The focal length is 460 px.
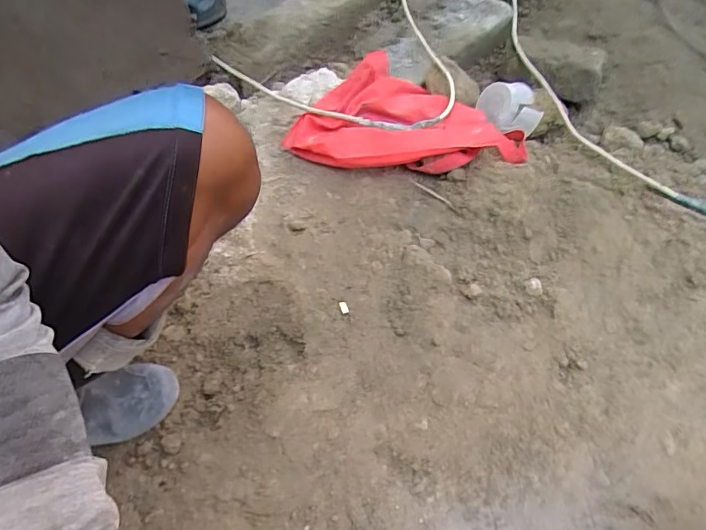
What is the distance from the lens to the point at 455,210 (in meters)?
0.750

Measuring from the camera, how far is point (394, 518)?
53.9cm

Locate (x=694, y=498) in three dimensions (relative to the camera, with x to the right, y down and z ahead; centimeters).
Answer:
(38.0, 26.0, 51.4)

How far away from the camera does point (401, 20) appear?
3.335 feet

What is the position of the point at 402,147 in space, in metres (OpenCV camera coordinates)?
(0.080, -0.191, 0.747)

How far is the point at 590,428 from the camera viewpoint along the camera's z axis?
565 mm

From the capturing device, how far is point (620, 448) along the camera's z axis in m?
0.550

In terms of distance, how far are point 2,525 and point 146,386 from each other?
0.417 m

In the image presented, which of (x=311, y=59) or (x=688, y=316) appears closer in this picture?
(x=688, y=316)

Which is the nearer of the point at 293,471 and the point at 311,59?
the point at 293,471

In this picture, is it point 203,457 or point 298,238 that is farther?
point 298,238

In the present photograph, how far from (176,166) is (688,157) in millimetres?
894

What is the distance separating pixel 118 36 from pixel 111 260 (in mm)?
552

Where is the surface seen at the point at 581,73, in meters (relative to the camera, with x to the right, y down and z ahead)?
(0.430, -0.360, 0.870)

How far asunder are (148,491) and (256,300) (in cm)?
28.3

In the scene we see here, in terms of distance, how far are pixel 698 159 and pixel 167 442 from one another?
0.979 m

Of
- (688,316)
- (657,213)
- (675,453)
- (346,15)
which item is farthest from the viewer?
(346,15)

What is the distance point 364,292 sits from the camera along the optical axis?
27.76 inches

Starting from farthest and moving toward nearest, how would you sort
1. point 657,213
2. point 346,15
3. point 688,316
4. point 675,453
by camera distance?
point 346,15 → point 657,213 → point 688,316 → point 675,453

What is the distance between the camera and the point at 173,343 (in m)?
0.671

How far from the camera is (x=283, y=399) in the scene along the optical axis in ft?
1.940

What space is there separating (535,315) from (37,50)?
2.713ft

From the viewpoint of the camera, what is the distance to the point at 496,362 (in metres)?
0.615
